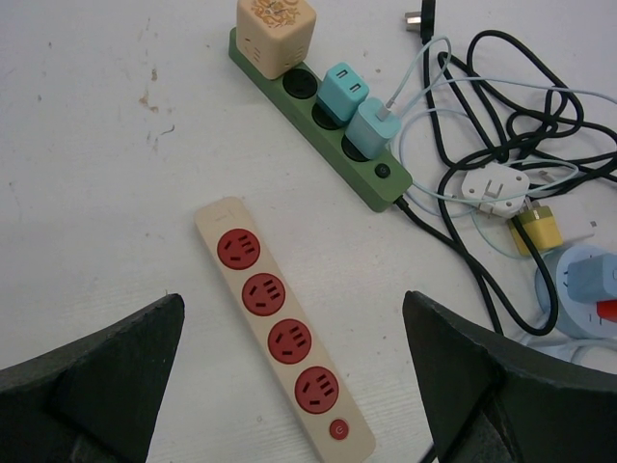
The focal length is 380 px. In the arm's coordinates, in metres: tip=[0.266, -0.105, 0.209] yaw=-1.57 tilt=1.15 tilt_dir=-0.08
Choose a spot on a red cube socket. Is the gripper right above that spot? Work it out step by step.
Red cube socket: pixel (290, 341)
Going straight down, the gripper lands at: (262, 325)
Offset right in the image ≈ 0.024 m
Offset up in the image ≈ -0.013 m
Image right, in the arm's axes = (cos(yaw), sin(yaw)) = (cos(-1.57), sin(-1.57)) = (0.001, -1.000)
Image up, in the arm's axes = (-sin(yaw), cos(yaw)) = (1.000, 0.001)
Move = offset right * image right + offset up * image up = 0.024 * (0.001, -1.000) + (-0.013) * (1.000, 0.001) = (-0.013, -0.024) m
New position = tip + move = (0.266, -0.105) + (-0.013, -0.024) = (0.253, -0.129) m
Length of the move = sqrt((-0.013)^2 + (-0.024)^2) = 0.027 m
Lined up (within 0.02 m)? 0.027 >= 0.02, so no
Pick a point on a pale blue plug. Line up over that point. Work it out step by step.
Pale blue plug: pixel (341, 92)
Going straight down, the gripper lands at: (262, 325)
Offset right in the image ≈ 0.059 m
Offset up in the image ≈ 0.205 m
Image right, in the arm's axes = (cos(yaw), sin(yaw)) = (cos(-1.57), sin(-1.57)) = (0.001, -1.000)
Image up, in the arm's axes = (-sin(yaw), cos(yaw)) = (1.000, 0.001)
Move = offset right * image right + offset up * image up = 0.059 * (0.001, -1.000) + 0.205 * (1.000, 0.001) = (0.205, -0.059) m
New position = tip + move = (0.266, -0.105) + (0.205, -0.059) = (0.471, -0.164) m
Length of the move = sqrt(0.205^2 + (-0.059)^2) = 0.213 m
Lined up to begin with (within 0.02 m)? 0.213 >= 0.02, so no
